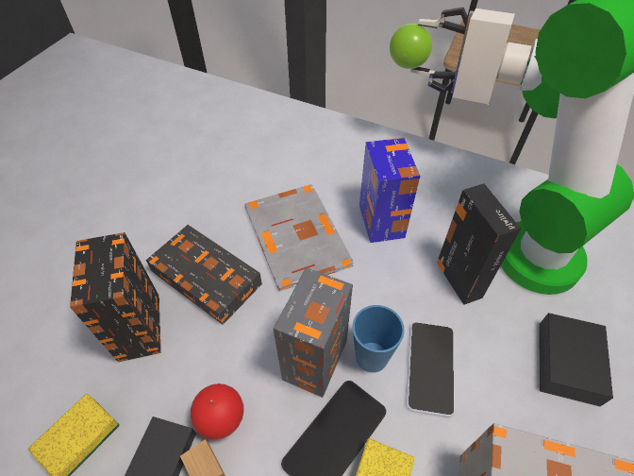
**Question:** What's the z-distance of the box located at (575,360) from the camera?
(1) 0.424 meters
(2) 0.675 meters
**Answer:** (2) 0.675 meters

**Question:** Work out how far point (530,48) is from the camera's viewpoint.
(1) 1.293 meters
(2) 0.746 meters
**Answer:** (2) 0.746 meters

**Question:** Point (76,351) vs point (231,425): is the first one farther from the camera?
(1) Yes
(2) No
**Answer:** (1) Yes

